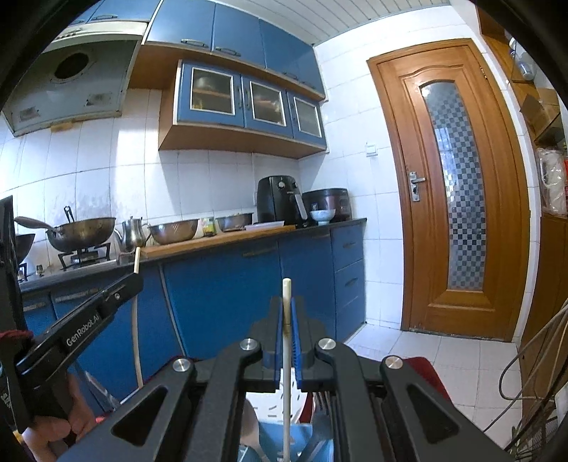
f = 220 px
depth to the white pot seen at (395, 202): not visible
camera depth of the surface at (423, 333): 118.9 cm
true distance the surface at (396, 134) to the surface at (326, 225): 78.6 cm
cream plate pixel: not in frame
nearest to cam (the spoon seen at (250, 423)|the surface at (212, 216)): the spoon seen at (250, 423)
white chopstick pixel: (287, 295)
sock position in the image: not in view
the wooden door observed depth: 92.5 cm
